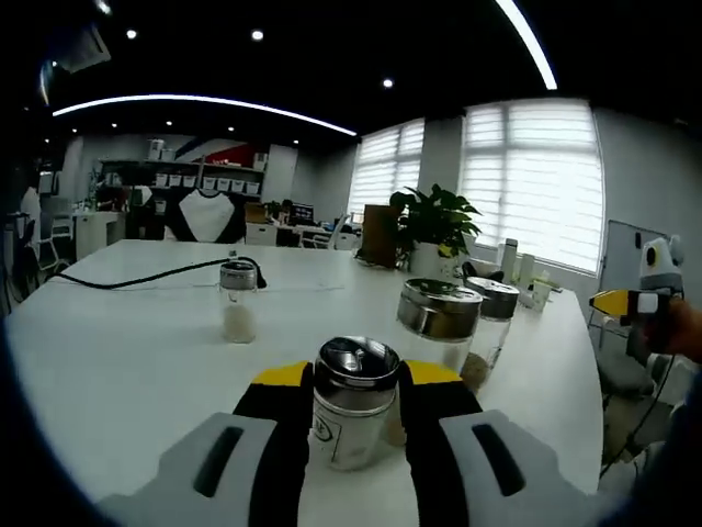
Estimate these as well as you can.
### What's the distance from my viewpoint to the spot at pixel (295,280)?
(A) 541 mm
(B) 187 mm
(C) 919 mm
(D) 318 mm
A

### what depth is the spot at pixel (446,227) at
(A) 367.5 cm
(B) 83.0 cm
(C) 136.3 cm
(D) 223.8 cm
B

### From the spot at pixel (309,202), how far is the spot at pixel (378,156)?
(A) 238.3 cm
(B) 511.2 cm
A

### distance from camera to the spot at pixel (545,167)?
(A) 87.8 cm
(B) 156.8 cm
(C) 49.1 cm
B

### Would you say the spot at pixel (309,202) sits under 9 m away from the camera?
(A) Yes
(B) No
A

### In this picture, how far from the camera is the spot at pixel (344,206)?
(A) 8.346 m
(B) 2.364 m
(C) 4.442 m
C

